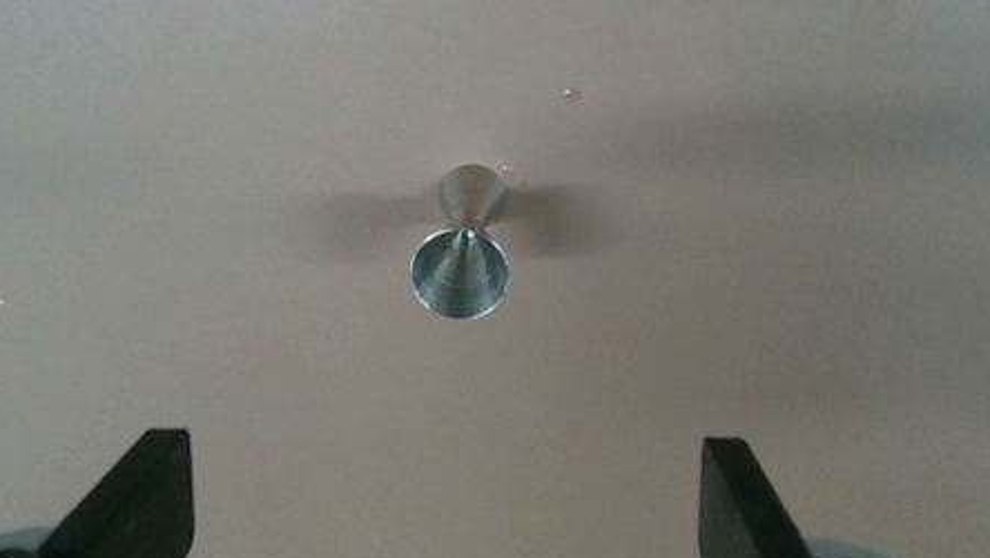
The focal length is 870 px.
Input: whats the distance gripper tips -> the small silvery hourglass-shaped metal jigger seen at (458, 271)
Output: roughly 27.2 cm
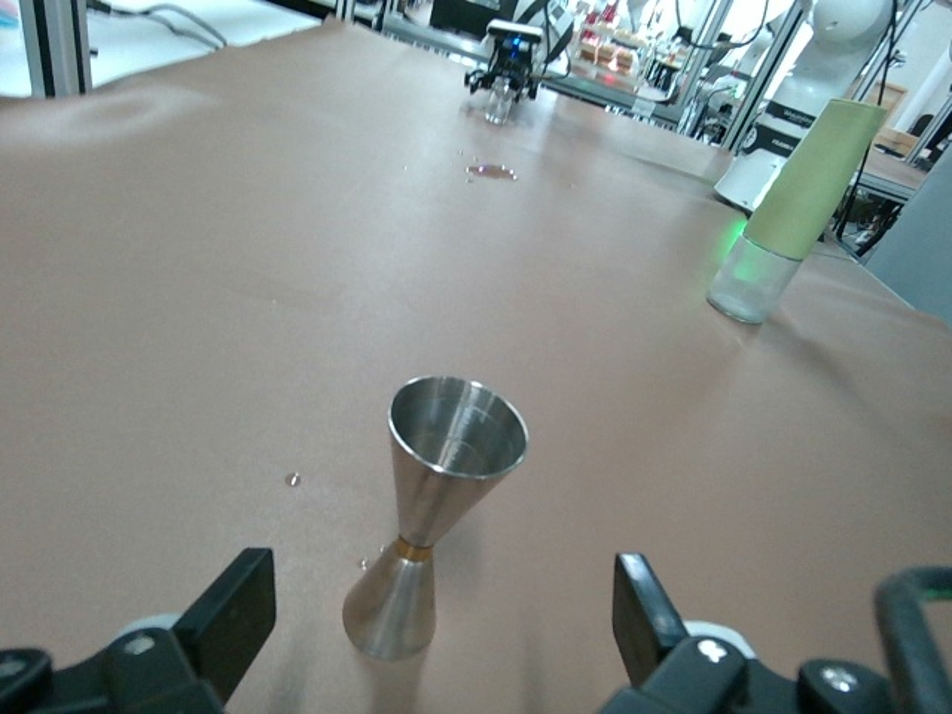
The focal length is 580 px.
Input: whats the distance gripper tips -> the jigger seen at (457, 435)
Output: roughly 5.9 cm
